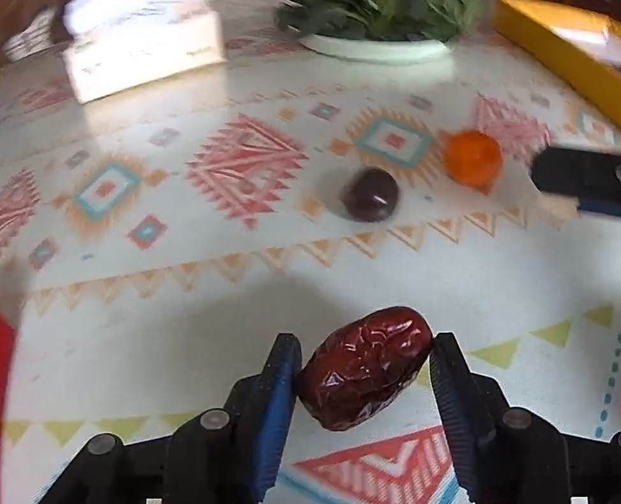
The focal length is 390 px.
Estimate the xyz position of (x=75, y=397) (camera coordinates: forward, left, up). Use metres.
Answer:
(0.138, 0.103, -0.061)

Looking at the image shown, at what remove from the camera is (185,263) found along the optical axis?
181 millimetres

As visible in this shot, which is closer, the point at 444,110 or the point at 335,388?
the point at 335,388

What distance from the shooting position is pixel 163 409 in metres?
0.137

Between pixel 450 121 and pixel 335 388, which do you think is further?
pixel 450 121

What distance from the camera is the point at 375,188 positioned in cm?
17.7

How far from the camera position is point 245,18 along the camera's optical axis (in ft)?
1.387

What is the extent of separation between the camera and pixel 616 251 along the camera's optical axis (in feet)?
0.557

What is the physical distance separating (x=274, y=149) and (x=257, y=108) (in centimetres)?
5.4

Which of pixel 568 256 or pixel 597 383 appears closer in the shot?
pixel 597 383

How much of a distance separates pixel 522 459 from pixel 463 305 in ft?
0.343

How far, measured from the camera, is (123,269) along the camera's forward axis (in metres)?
0.181

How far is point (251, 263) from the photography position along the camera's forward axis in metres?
0.180

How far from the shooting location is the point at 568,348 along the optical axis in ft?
0.458

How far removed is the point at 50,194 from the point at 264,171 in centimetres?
15.3

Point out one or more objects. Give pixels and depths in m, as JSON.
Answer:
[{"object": "patterned tablecloth", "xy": [239, 271], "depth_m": 0.177}, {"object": "tissue box", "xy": [144, 27], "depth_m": 0.274}, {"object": "yellow tray", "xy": [585, 66], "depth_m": 0.267}, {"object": "orange mandarin", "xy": [471, 155], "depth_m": 0.187}, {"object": "wrinkled dark red date", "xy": [363, 373], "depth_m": 0.104}, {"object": "dark round fruit", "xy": [370, 193], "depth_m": 0.176}]

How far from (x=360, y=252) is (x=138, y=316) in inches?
4.19

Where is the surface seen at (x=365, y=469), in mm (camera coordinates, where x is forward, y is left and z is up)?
(120, -17, -75)
